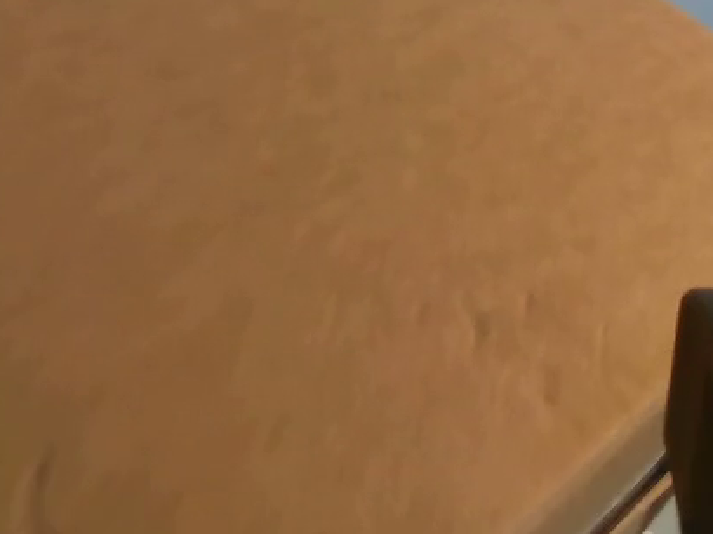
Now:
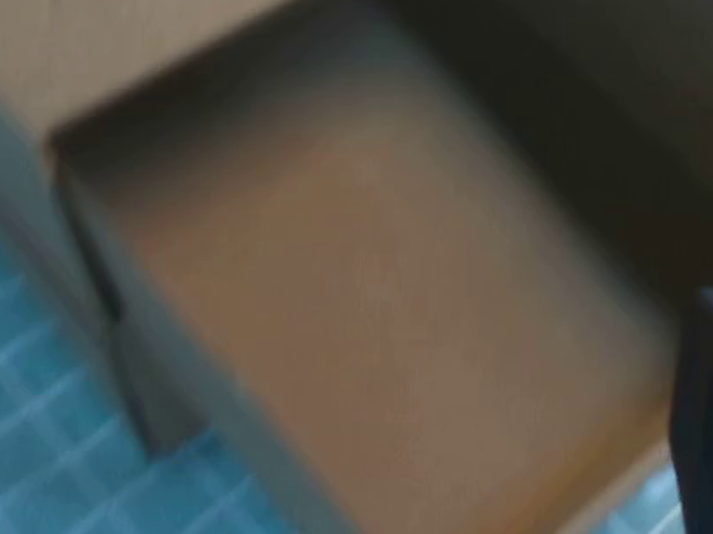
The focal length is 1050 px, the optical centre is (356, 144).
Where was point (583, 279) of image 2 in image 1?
out of view
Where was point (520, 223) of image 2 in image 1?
out of view
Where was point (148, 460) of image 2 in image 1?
out of view
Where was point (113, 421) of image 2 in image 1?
out of view
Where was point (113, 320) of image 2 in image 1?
out of view
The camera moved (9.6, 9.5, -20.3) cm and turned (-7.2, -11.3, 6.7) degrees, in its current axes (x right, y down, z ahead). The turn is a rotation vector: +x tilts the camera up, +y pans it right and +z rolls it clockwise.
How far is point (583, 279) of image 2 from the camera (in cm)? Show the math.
Same point in image 1: out of view, so can't triangulate
Depth by eye ≈ 50.3 cm
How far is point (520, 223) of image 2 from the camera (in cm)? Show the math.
Same point in image 1: out of view, so can't triangulate
Depth by eye ≈ 51.3 cm
